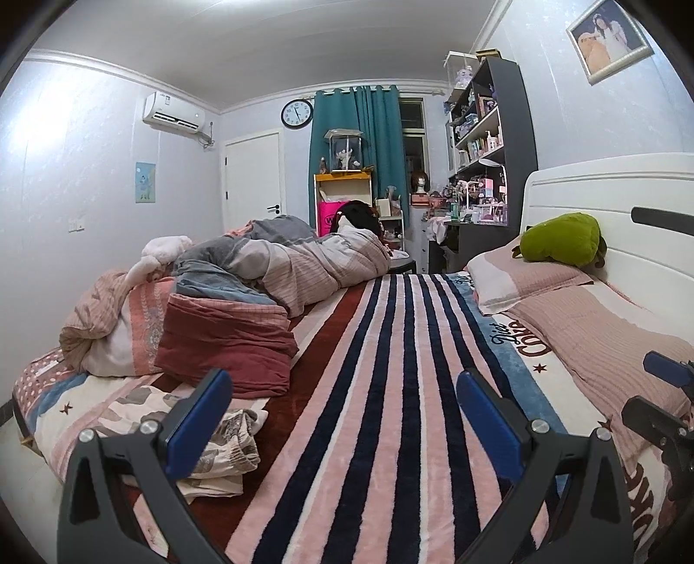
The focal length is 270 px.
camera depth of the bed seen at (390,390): 0.485 m
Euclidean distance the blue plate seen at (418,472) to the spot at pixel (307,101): blue plate not visible
